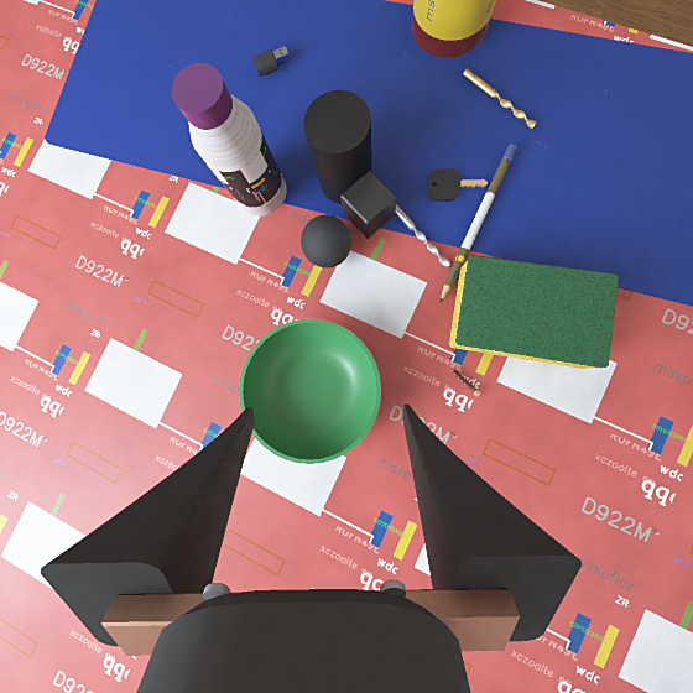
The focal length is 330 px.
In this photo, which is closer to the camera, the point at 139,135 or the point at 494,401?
the point at 494,401

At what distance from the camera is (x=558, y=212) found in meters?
0.265

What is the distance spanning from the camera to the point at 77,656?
268mm

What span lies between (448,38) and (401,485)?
0.360m

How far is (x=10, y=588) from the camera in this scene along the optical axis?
279mm

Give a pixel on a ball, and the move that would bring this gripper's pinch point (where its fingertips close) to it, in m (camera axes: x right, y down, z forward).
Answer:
[326,241], offset (-0.007, -0.104, 0.103)

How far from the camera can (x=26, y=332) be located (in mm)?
299

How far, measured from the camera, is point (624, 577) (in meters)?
0.238

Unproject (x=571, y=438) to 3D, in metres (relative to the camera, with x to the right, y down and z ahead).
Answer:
(0.169, 0.069, 0.250)

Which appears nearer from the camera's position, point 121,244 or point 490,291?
point 490,291

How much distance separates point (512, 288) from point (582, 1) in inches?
58.69

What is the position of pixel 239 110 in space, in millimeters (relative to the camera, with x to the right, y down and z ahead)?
(-66, -144, 203)

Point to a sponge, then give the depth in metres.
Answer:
(535, 312), 0.234 metres

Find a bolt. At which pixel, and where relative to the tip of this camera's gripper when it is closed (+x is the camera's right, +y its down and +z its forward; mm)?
[467, 383], offset (101, 0, 118)

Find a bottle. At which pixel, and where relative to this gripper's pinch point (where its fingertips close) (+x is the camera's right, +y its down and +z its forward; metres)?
[229,139], offset (-0.065, -0.156, 0.067)

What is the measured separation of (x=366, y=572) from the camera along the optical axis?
0.254 meters

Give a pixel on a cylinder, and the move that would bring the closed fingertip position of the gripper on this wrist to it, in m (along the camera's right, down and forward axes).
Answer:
(339, 140), offset (0.003, -0.163, 0.080)

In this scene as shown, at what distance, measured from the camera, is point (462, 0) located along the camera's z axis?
242 millimetres

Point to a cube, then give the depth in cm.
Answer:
(369, 204), 24.8 cm

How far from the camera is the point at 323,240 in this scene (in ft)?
0.790

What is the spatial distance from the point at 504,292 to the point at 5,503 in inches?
17.49

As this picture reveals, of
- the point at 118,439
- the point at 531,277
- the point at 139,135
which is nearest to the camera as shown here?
the point at 531,277

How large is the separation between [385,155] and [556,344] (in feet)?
0.667
